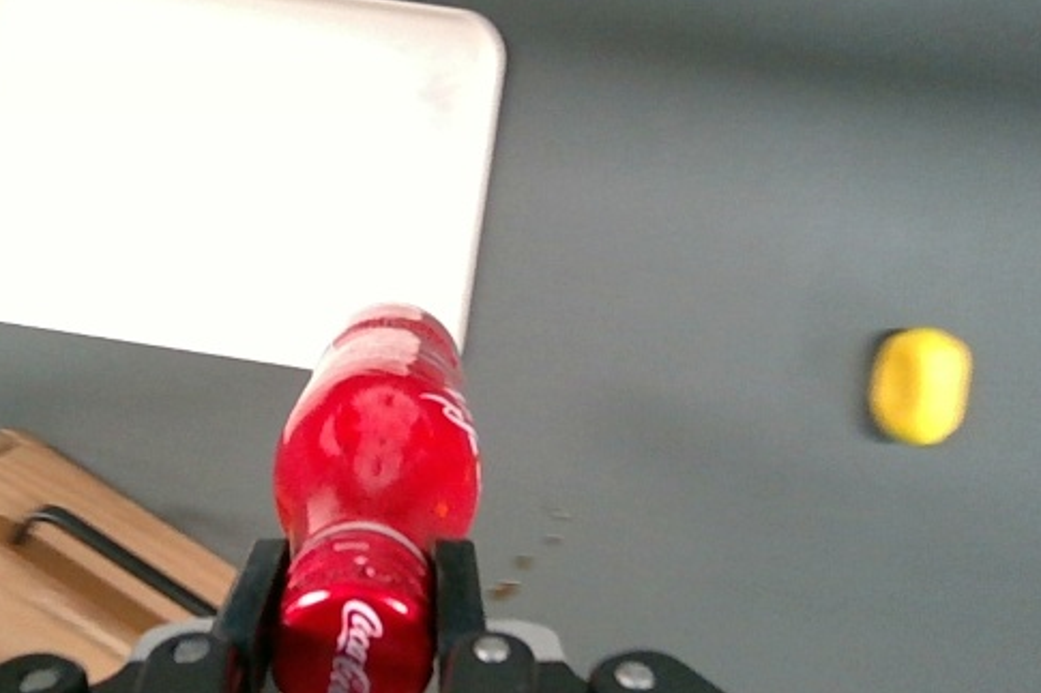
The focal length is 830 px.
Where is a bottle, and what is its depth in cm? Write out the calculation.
Location: (376, 462)
Endpoints: (279, 516), (470, 518)
Span in the image = √((470 - 279)² + (518 - 516)²) = 191 px
Physical span ≈ 4.3 cm
Depth = focal length × physical span / span in the image = 830 × 4.3 / 191 = 18.7 cm
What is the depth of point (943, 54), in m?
0.572
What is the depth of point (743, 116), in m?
0.581
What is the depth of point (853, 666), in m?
0.623
